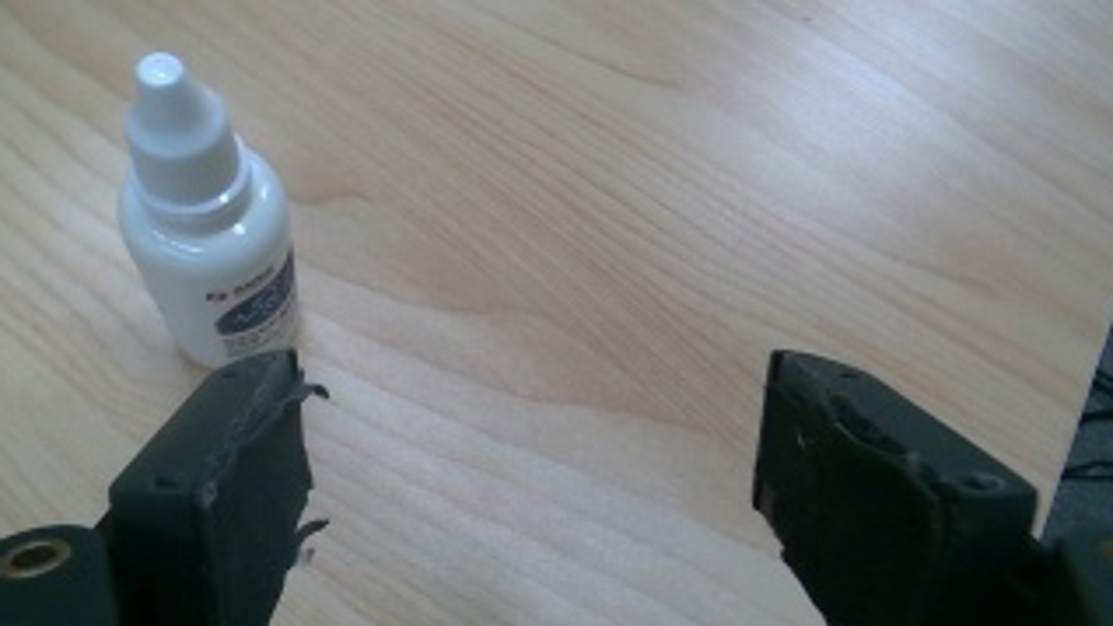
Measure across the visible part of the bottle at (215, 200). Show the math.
Physical size ≈ 2.9 cm
Endpoints: (128, 244), (272, 172)
Size in pixels = sqrt((272 - 128)^2 + (244 - 172)^2) = 161 px
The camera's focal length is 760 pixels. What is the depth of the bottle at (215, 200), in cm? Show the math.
Distance = focal length * physical size / size in pixels = 760 * 2.9 / 161 = 13.7 cm
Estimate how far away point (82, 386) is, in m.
0.17
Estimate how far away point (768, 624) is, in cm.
17.5
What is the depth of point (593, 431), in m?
0.19
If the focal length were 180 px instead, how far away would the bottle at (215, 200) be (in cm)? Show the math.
Distance = focal length * physical size / size in pixels = 180 * 2.9 / 161 = 3.2 cm
